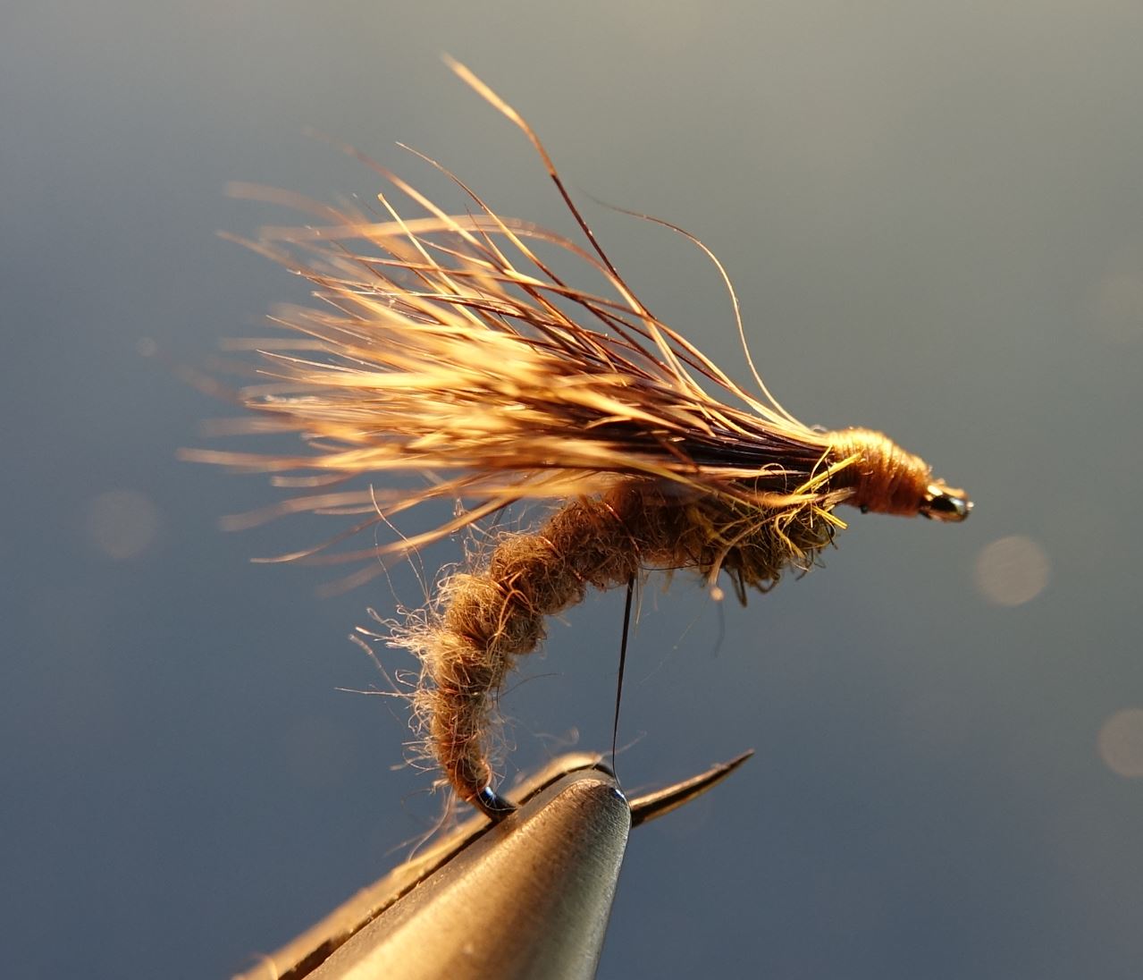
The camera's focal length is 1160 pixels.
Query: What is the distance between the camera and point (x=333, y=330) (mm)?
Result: 27 mm
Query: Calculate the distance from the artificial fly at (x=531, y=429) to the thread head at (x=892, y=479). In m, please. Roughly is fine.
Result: 0.01 m
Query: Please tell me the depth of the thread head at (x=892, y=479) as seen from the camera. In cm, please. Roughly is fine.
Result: 3 cm
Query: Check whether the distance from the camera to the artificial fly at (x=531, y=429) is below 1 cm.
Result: no
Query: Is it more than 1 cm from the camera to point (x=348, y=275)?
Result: yes
